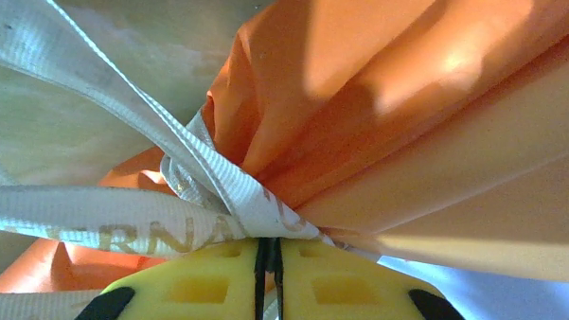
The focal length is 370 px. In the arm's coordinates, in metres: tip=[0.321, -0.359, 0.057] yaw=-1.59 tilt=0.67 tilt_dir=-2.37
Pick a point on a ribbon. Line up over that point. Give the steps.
Ribbon: pixel (78, 84)
Where the gripper would land: (204, 108)
Offset right in the image ~ -0.025 m
Offset up in the image ~ 0.042 m
Image right, in the arm's axes = (cos(yaw), sin(yaw)) = (cos(-1.59), sin(-1.59)) = (-0.019, -1.000)
Image up, in the arm's axes = (-sin(yaw), cos(yaw)) = (1.000, -0.019)
Move = offset right * image right + offset up * image up = -0.025 * (-0.019, -1.000) + 0.042 * (1.000, -0.019) = (0.042, 0.024) m
Target = tip + move = (0.321, -0.359) + (0.042, 0.024) = (0.363, -0.335) m
Distance to move = sqrt(0.042**2 + 0.024**2) = 0.048 m
Lined up before the move (within 0.02 m)? 0.048 >= 0.02, so no
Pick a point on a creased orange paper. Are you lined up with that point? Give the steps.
Creased orange paper: pixel (417, 55)
Where the gripper would land: (204, 108)
Offset right in the image ~ 0.036 m
Offset up in the image ~ 0.041 m
Image right, in the arm's axes = (cos(yaw), sin(yaw)) = (cos(-1.59), sin(-1.59)) = (-0.019, -1.000)
Image up, in the arm's axes = (-sin(yaw), cos(yaw)) = (1.000, -0.019)
Move = offset right * image right + offset up * image up = 0.036 * (-0.019, -1.000) + 0.041 * (1.000, -0.019) = (0.040, -0.037) m
Target = tip + move = (0.321, -0.359) + (0.040, -0.037) = (0.361, -0.396) m
Distance to move = sqrt(0.040**2 + (-0.037)**2) = 0.054 m
Lined up (within 0.02 m)? 0.054 >= 0.02, so no
